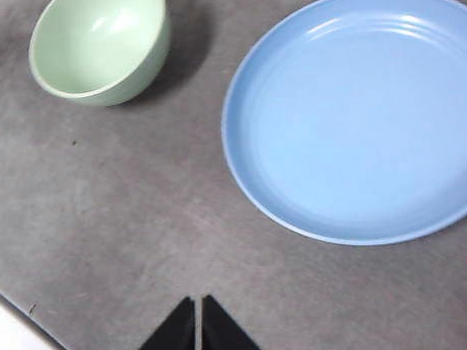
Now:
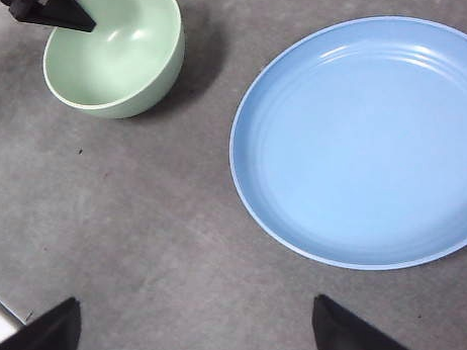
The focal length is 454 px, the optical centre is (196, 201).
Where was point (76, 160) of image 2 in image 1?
[70, 151]
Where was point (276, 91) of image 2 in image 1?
[268, 70]
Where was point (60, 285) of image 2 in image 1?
[60, 277]
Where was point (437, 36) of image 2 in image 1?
[428, 5]
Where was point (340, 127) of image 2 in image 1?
[333, 104]
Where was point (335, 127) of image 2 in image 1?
[328, 104]
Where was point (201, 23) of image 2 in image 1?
[187, 6]
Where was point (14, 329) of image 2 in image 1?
[18, 321]
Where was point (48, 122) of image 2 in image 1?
[40, 115]
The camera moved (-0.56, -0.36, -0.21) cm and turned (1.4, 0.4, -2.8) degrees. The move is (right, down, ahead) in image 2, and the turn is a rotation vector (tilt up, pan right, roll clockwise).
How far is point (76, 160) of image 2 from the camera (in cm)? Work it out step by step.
Match in image 1: (70, 151)
Lens distortion: small
With the camera's turn undone = (70, 151) rotated by (-1.4, -0.4, 2.8) degrees = (69, 156)
Shift in x = 69 - 76 = -7 px, too small to triangulate
Depth by eye ≈ 44.3 cm
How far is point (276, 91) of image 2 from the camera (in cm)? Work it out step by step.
Match in image 1: (268, 70)
Lens distortion: small
With the camera's turn undone = (268, 70) rotated by (-1.4, -0.4, 2.8) degrees = (270, 86)
Shift in x = 270 - 276 = -6 px, too small to triangulate
Depth by eye ≈ 38.4 cm
